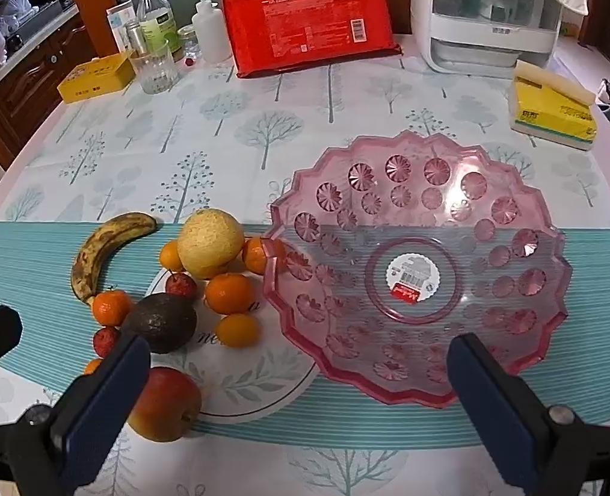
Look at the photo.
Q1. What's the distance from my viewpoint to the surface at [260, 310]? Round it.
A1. Approximately 36 cm

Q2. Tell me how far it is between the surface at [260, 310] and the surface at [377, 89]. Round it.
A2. Approximately 40 cm

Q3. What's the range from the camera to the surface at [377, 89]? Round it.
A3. Approximately 55 cm

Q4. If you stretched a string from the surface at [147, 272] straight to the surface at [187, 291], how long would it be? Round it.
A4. Approximately 8 cm

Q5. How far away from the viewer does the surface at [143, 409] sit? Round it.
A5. Approximately 25 cm

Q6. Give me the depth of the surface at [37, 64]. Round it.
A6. Approximately 121 cm

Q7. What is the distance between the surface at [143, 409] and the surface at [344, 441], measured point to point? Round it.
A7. Approximately 17 cm

